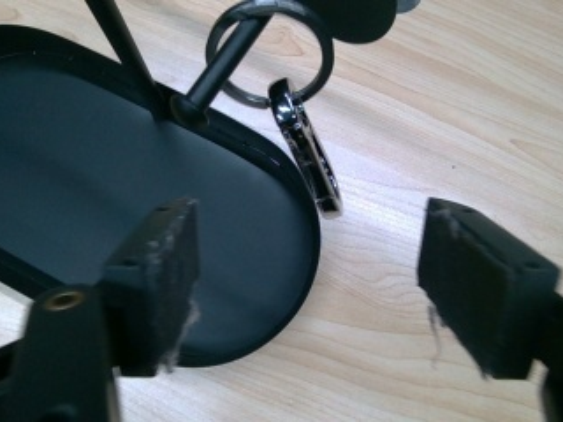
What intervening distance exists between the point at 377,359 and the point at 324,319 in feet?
0.141

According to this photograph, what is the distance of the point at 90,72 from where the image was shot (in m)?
0.277

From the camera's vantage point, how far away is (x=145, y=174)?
0.886 feet

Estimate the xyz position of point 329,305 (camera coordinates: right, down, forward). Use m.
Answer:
(0.032, 0.063, 0.258)

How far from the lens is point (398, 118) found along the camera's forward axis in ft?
0.949

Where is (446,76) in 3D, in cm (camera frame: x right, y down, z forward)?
(12.8, -10.5, 29.9)

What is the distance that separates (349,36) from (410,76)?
0.232 metres

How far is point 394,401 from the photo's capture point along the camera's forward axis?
0.247 metres

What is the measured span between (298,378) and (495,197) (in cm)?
19.0

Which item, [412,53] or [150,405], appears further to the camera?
[412,53]

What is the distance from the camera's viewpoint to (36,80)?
10.95 inches

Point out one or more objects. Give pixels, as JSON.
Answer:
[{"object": "silver clip", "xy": [305, 148]}, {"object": "key ring", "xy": [270, 46]}]

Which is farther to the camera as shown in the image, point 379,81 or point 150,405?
point 379,81

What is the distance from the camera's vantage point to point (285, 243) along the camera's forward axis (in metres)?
0.264

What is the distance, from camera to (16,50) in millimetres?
271

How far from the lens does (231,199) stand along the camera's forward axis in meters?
0.269

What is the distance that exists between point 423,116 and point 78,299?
28.0cm

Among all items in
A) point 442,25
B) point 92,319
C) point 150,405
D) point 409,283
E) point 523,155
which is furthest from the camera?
point 442,25
